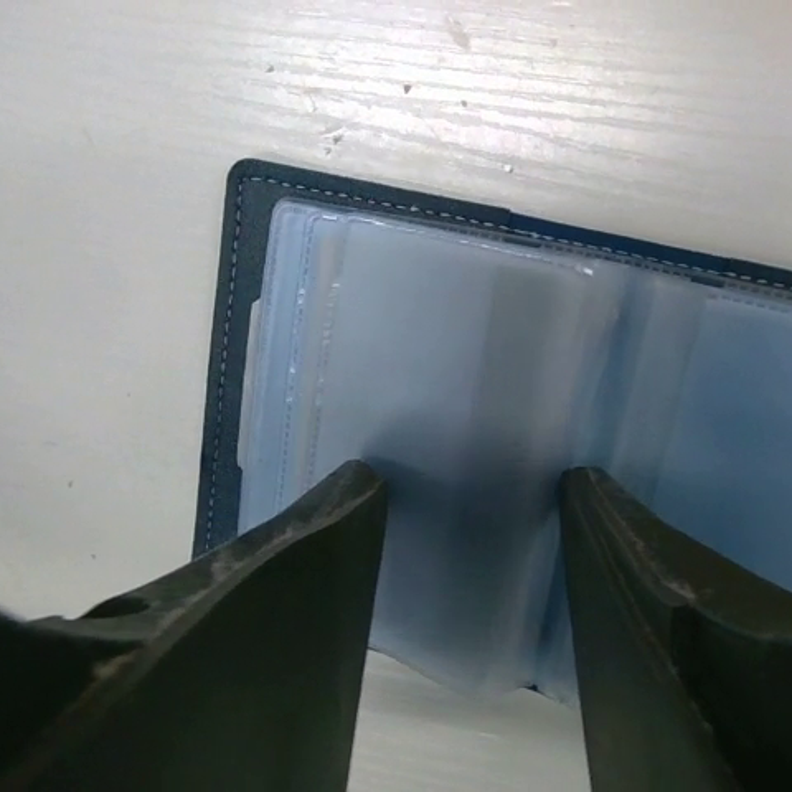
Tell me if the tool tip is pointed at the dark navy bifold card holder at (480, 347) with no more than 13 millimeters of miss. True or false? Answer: False.
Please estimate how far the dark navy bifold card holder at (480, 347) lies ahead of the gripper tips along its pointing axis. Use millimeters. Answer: That'd be 15 millimeters.
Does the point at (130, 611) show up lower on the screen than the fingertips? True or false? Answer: True.
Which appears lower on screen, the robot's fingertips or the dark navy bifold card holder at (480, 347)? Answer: In the image, the robot's fingertips appear lower than the dark navy bifold card holder at (480, 347).
